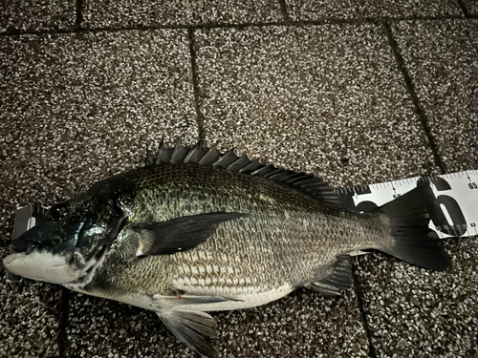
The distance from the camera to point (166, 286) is 58.4 centimeters.
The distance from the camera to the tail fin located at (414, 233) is 68.7 centimeters.
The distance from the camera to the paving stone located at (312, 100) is 85.4 centimeters.
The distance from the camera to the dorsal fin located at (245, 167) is 66.1 centimeters.
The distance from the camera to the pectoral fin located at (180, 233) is 57.4 centimeters.
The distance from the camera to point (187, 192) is 60.0 centimeters.
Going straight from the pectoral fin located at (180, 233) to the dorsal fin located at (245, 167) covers 13.9 centimeters.
